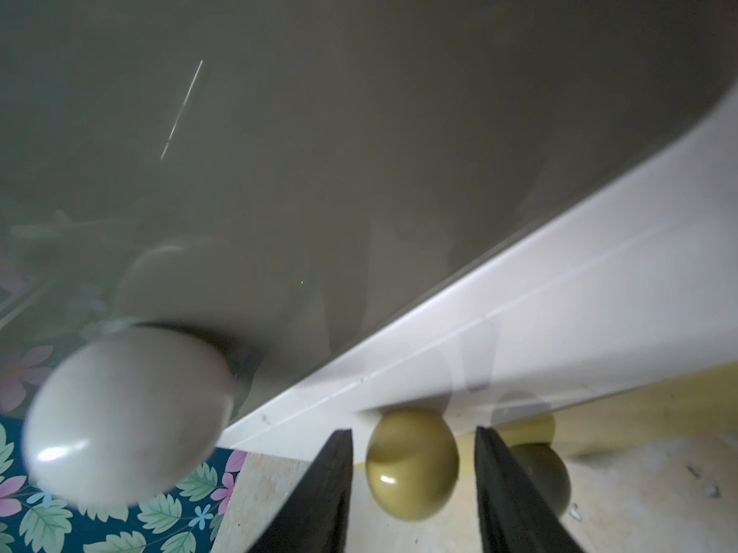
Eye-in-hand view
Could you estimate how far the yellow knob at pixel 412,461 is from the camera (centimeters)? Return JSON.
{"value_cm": 8.4}
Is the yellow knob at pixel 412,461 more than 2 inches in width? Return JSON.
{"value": false}
